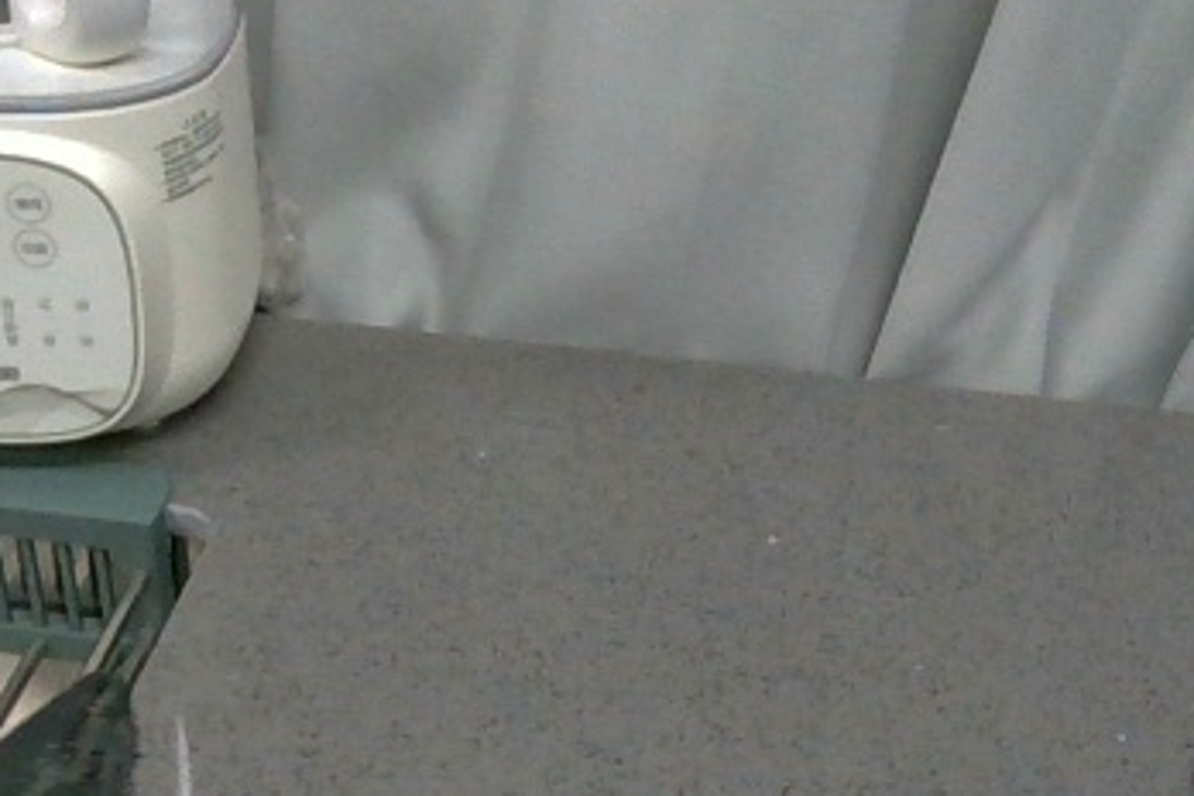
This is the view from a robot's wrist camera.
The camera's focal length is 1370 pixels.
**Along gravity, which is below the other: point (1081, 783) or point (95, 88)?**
point (1081, 783)

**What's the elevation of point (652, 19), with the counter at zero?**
approx. 18.0 cm

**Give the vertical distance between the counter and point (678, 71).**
approx. 15.8 cm

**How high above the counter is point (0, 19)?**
approx. 18.5 cm

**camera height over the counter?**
approx. 35.6 cm

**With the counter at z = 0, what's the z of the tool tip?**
approx. 28.5 cm

